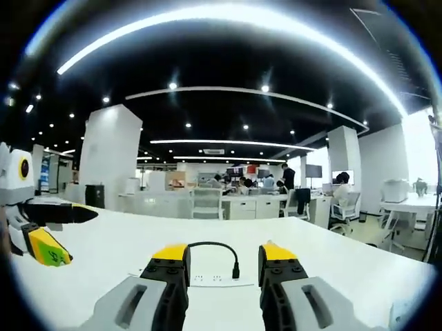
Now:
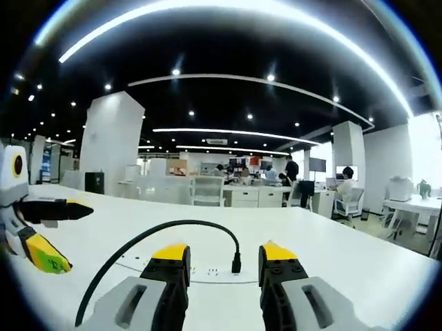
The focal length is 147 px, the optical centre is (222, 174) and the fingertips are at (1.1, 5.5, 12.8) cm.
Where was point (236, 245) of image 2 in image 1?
[235, 257]
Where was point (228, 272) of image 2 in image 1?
[229, 278]
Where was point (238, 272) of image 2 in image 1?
[237, 277]
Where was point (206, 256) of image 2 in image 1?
[208, 264]
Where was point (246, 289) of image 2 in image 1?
[245, 291]
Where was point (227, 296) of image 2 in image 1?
[228, 297]
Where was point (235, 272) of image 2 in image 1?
[235, 277]
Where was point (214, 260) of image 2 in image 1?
[215, 268]
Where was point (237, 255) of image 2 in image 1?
[236, 264]
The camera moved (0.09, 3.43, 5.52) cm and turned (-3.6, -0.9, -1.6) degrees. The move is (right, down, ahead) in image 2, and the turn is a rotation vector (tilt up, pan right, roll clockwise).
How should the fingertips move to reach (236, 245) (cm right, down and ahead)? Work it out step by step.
Same point in image 1: (235, 257)
Lens distortion: too large to triangulate
Depth: about 22.3 cm
Right of the camera: about 2.2 cm
Down from the camera: about 11.8 cm
Offset = (right, down, depth) - fingertips = (2.2, 11.8, 22.3) - (1.1, 5.5, 12.8) = (1.1, 6.3, 9.5) cm
Is that point where the fingertips would close? no
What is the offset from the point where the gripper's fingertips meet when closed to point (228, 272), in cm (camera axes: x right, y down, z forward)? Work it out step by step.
Same point in image 1: (229, 278)
Lens distortion: too large to triangulate
Depth: about 22.8 cm
Right of the camera: about 1.1 cm
Down from the camera: about 18.2 cm
Offset = (right, down, depth) - fingertips = (1.1, 18.2, 22.8) - (1.1, 5.5, 12.8) = (0.0, 12.7, 10.0) cm
Is that point where the fingertips would close? no
